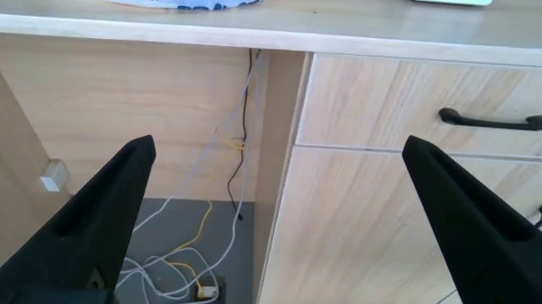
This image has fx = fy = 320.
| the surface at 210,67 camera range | 917 millimetres. |
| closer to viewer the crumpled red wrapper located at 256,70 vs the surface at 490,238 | Not visible. |
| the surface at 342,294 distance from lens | 788 millimetres. |
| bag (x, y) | Can't see any bag. |
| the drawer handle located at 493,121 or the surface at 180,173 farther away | The surface at 180,173. |
